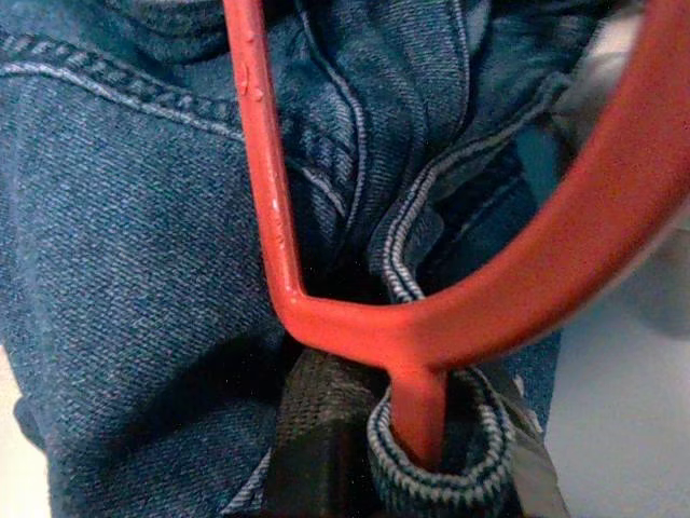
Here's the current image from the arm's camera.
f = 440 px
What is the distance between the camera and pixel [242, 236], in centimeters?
6.8
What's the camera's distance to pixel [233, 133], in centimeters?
7.0
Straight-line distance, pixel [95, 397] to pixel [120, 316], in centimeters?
1.2
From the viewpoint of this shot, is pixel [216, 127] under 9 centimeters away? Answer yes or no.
Yes.
